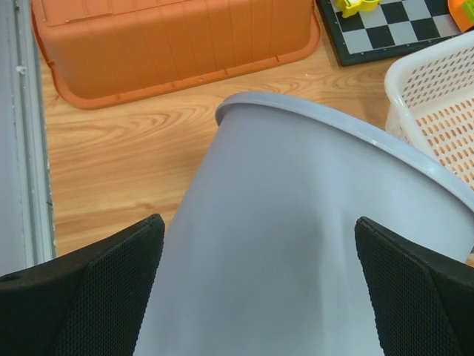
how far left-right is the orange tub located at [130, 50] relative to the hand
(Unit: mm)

left 157 millimeters

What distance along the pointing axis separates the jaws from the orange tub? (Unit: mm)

about 276 millimeters

